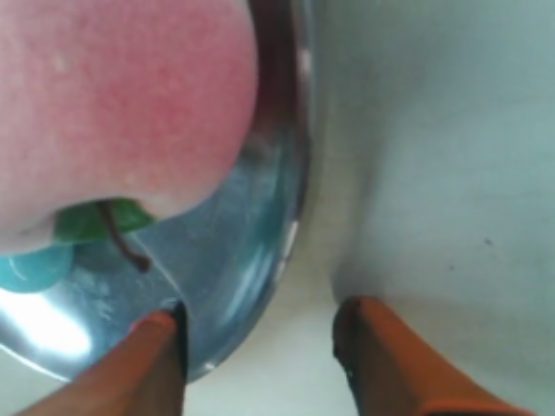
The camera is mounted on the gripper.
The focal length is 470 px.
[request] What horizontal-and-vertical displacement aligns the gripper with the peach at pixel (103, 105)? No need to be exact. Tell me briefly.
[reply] Go 3 cm left and 6 cm up.
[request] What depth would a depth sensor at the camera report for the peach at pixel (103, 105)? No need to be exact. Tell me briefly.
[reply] 8 cm, roughly.
